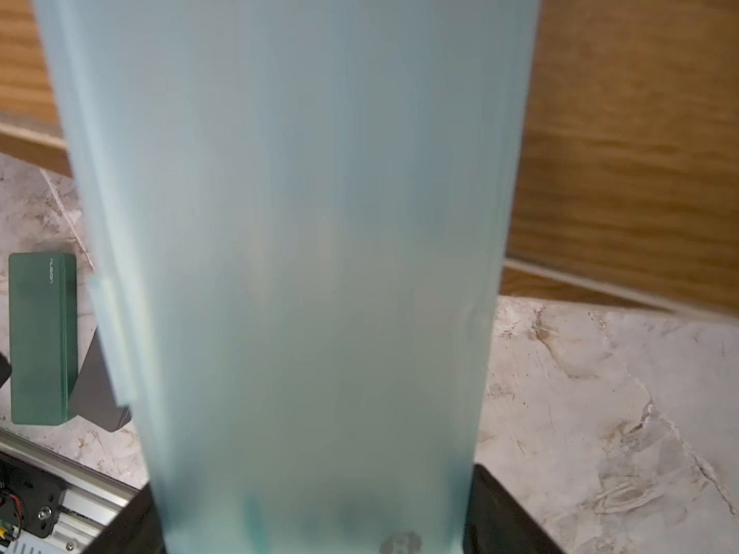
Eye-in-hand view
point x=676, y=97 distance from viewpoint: 9.0 centimeters
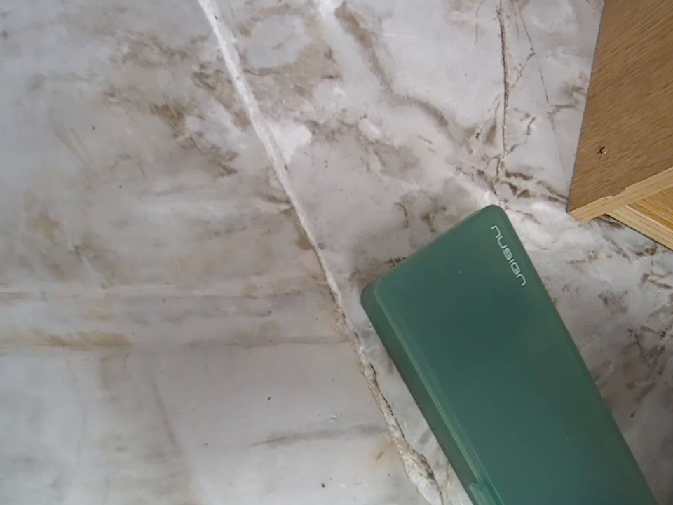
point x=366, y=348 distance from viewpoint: 20.1 centimeters
